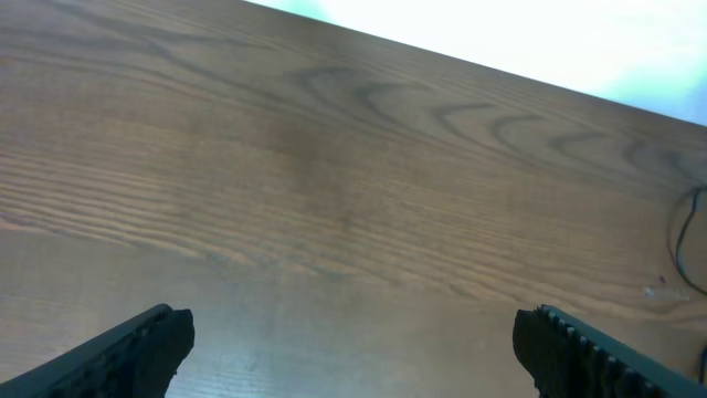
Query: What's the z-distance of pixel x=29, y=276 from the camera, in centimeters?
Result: about 37 cm
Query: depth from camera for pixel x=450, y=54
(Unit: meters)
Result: about 0.55 m
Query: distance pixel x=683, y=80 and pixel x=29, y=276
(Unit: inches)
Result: about 35 in
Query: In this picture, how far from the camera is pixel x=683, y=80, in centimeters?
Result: about 53 cm
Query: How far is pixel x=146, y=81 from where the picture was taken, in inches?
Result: about 17 in
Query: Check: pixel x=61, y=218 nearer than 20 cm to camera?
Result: no
